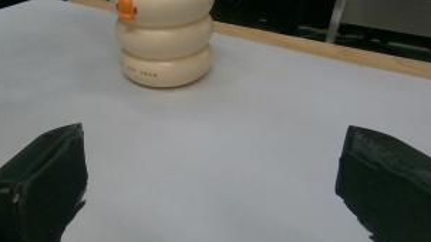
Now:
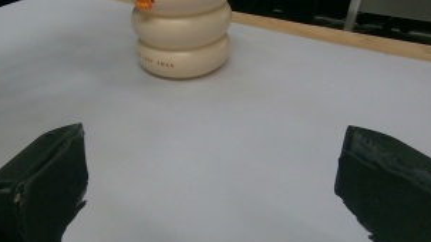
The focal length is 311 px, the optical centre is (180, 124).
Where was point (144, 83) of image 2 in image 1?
[127, 92]
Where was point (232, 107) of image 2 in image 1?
[213, 116]
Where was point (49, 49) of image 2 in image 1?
[33, 56]
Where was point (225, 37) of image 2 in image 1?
[207, 48]
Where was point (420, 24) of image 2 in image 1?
[398, 36]
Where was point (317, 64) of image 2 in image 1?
[296, 75]
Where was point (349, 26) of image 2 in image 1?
[331, 36]
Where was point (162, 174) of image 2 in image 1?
[143, 182]
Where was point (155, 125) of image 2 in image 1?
[137, 134]
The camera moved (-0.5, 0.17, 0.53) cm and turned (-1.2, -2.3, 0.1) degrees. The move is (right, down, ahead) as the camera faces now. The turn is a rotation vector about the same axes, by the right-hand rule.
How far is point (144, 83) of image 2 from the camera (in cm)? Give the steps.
Same point in image 1: (127, 92)
Lens distortion: small
With the camera's turn undone = (127, 92) rotated by (1.2, 2.3, -0.1) degrees = (140, 86)
Disparity in x = 140 - 144 = -4 px, too small to triangulate
Estimated depth ~ 31.9 cm
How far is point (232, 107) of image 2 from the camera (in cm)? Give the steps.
Same point in image 1: (213, 116)
Lens distortion: small
With the camera's turn undone = (213, 116) rotated by (1.2, 2.3, -0.1) degrees = (226, 109)
Disparity in x = 226 - 232 = -6 px, too small to triangulate
Estimated depth ~ 27.6 cm
